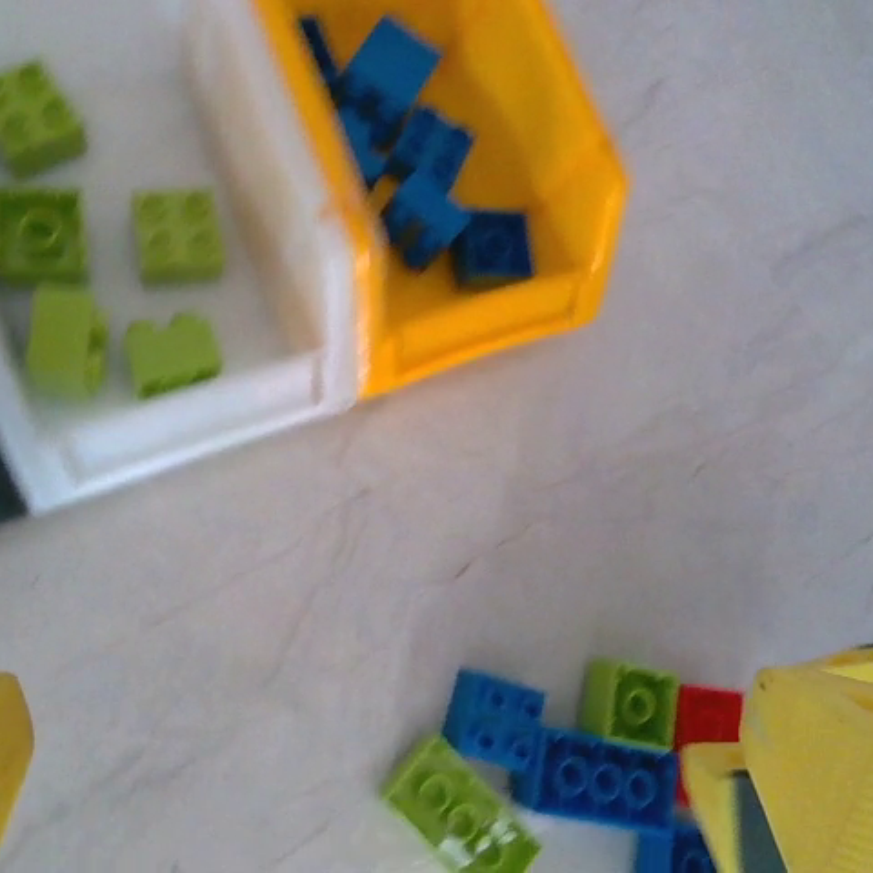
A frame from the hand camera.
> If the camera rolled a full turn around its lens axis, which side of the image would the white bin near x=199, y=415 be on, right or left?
Left.
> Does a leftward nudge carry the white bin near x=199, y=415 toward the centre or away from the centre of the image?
Away from the centre.
